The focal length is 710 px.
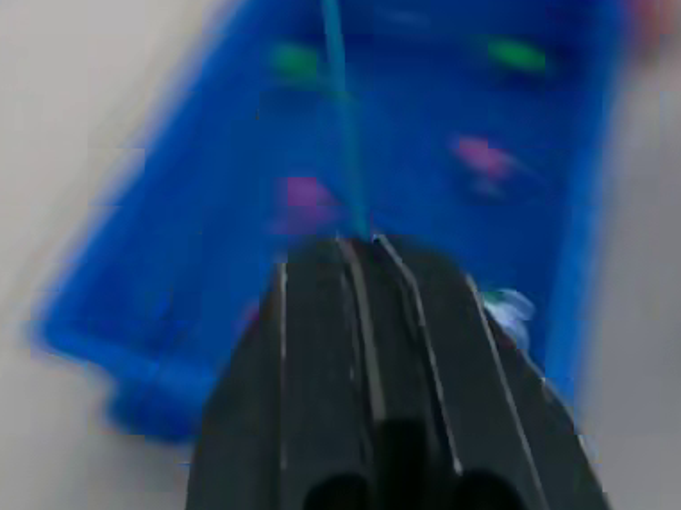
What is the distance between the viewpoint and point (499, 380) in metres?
0.064

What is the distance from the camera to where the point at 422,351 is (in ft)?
0.215

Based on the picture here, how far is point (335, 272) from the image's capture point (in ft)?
0.244

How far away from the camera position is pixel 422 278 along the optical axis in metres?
0.074

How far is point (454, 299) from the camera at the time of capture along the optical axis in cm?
7.1

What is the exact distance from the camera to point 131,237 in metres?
0.307

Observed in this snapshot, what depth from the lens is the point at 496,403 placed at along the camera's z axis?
62 millimetres
